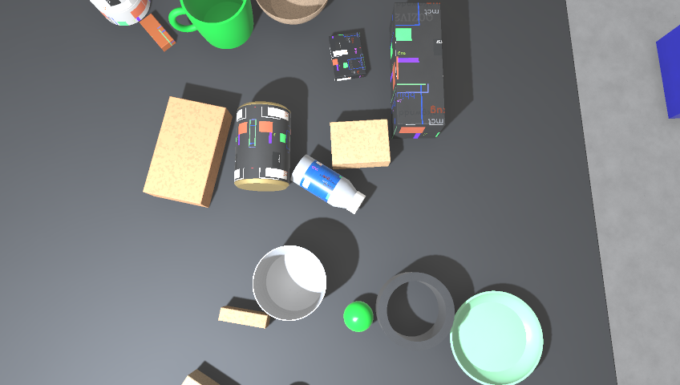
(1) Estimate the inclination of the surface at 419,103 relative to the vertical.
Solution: 90°.
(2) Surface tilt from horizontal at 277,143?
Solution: 39°.
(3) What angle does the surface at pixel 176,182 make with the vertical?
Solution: 90°.
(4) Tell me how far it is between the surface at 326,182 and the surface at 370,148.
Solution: 78 millimeters.
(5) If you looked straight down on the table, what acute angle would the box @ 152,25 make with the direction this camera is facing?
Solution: 40°.
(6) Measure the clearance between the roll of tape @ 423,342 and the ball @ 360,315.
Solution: 5 millimeters.
